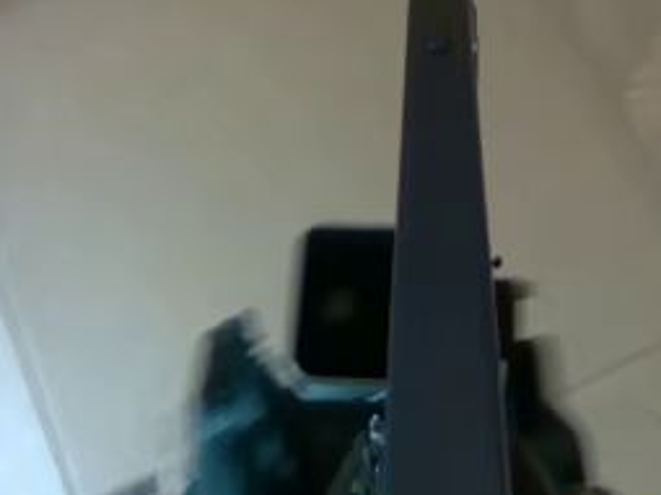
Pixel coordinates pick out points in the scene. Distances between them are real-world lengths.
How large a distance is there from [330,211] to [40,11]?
390 mm

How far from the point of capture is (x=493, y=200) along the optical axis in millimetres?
834

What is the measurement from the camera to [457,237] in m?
0.086

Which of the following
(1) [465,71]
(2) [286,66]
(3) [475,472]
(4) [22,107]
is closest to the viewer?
(3) [475,472]

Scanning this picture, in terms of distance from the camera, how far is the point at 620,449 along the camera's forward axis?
79.7cm

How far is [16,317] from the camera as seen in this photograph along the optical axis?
946mm

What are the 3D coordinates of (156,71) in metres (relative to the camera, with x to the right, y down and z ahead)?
(-0.179, -0.188, 0.917)

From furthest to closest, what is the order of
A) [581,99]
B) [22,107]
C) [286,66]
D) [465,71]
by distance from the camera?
1. [22,107]
2. [286,66]
3. [581,99]
4. [465,71]

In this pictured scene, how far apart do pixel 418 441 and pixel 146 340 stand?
2.839 ft

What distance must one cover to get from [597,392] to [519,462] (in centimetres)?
77.1

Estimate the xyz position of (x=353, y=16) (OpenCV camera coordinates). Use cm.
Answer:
(2.6, -24.1, 86.8)

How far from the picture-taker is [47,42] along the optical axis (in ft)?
3.107

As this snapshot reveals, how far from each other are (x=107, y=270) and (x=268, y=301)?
0.174 meters

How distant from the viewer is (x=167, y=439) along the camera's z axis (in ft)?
2.961

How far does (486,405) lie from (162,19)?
2.959 feet

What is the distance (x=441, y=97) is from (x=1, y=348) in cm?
92.3

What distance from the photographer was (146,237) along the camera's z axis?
3.004ft

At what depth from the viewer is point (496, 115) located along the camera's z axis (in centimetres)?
83.4

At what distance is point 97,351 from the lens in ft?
3.031

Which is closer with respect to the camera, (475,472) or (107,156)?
(475,472)

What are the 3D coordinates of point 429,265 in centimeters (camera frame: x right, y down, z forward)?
(1.0, 0.2, 8.4)

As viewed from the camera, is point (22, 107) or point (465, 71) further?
point (22, 107)

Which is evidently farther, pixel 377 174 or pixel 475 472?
pixel 377 174
